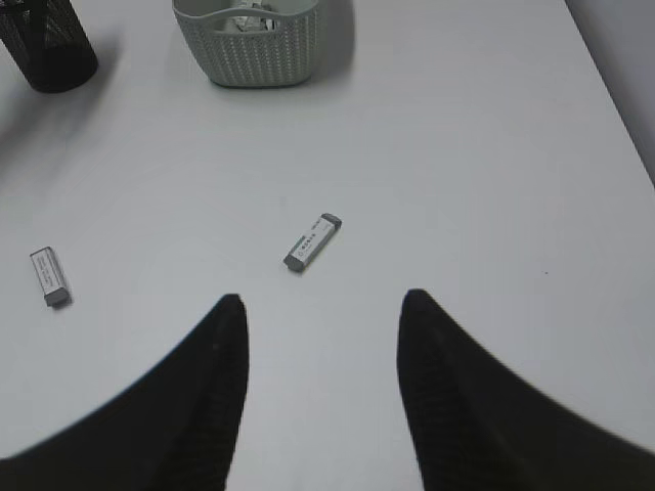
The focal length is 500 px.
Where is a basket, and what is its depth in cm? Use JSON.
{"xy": [278, 56], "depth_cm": 49.2}
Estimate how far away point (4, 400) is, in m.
0.353
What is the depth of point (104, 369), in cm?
36.2
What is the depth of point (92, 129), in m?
0.510
